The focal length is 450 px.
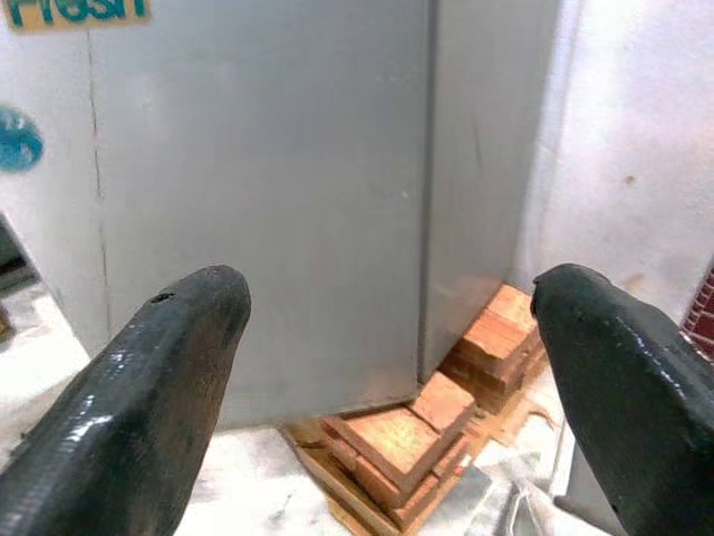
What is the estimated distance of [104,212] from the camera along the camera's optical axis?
45.1cm

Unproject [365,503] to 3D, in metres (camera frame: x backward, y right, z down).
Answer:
(-0.739, 0.014, 0.393)

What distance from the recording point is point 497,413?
882 millimetres

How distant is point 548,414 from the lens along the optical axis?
0.91m

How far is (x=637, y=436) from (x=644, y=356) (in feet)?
0.04

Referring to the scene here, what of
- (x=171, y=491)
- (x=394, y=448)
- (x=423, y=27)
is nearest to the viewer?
(x=171, y=491)

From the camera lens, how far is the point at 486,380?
0.84 metres

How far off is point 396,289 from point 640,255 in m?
0.47

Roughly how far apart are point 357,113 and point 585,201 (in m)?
0.53

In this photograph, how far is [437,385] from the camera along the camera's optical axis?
761mm

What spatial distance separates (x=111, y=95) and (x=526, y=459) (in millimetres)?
878

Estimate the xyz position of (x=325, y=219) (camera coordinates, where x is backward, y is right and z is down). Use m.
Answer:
(-0.490, -0.034, -0.047)

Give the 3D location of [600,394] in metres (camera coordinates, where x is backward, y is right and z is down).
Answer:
(-0.077, 0.042, 0.023)

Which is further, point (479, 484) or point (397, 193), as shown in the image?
point (479, 484)

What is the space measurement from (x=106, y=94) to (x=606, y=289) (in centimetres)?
42.9

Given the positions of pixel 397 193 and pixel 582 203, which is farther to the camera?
pixel 582 203

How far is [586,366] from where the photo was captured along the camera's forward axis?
82 millimetres

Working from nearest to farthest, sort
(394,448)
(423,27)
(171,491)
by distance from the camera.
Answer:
(171,491), (423,27), (394,448)

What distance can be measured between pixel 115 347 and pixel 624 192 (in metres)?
0.83

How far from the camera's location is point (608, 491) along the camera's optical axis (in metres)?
0.08

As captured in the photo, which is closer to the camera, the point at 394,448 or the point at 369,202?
the point at 369,202

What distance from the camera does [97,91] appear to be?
387 mm

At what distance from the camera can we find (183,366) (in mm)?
70
